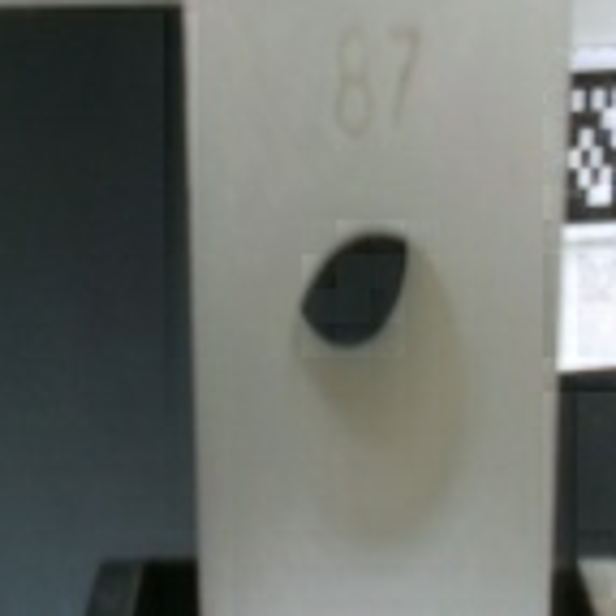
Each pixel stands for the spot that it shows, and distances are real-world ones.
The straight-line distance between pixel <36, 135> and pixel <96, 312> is 0.031 metres.
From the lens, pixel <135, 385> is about 0.191 metres away.
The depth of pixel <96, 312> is 0.188 metres.
